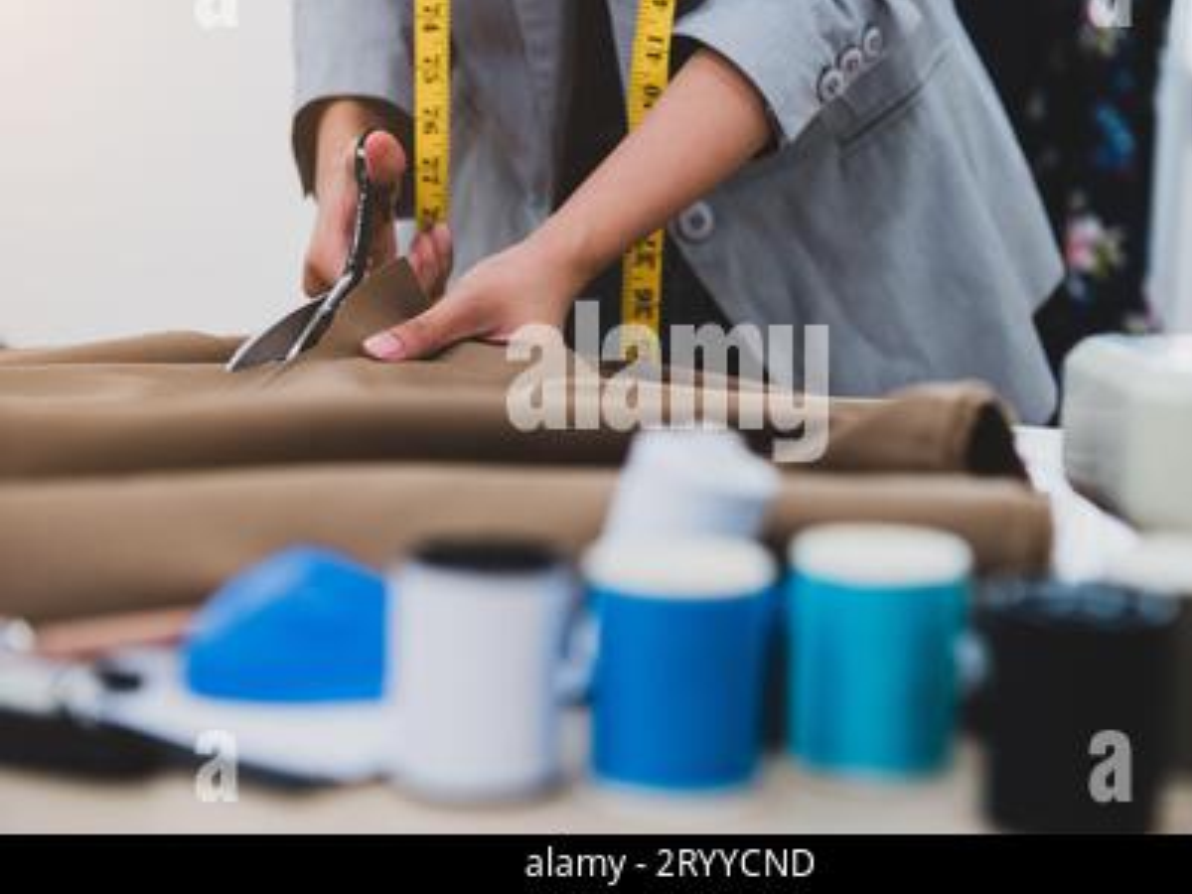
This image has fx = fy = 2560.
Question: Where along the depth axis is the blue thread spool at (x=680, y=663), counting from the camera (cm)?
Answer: 54 centimetres

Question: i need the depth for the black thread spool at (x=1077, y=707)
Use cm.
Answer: 53 centimetres

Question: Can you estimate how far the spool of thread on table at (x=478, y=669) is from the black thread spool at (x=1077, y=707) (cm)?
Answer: 12 centimetres

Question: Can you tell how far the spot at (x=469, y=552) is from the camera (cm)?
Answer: 54 centimetres

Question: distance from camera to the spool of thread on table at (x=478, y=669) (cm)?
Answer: 53 centimetres

